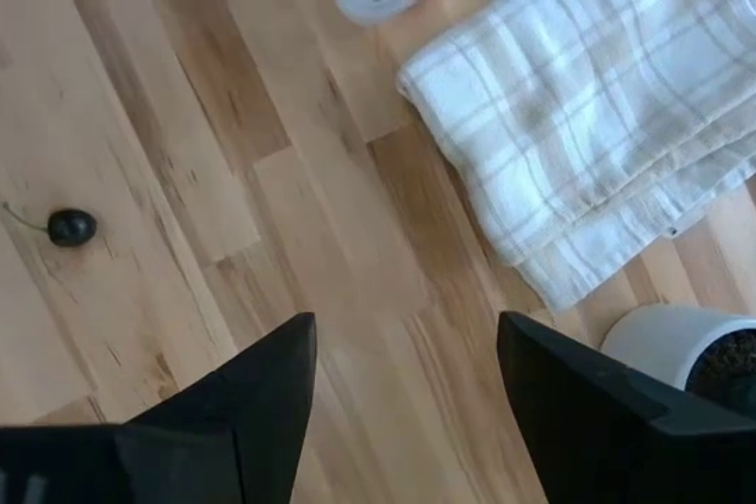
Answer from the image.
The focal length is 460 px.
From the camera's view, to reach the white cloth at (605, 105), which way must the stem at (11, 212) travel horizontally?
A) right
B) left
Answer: A
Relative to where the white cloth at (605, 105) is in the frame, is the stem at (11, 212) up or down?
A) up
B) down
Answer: B
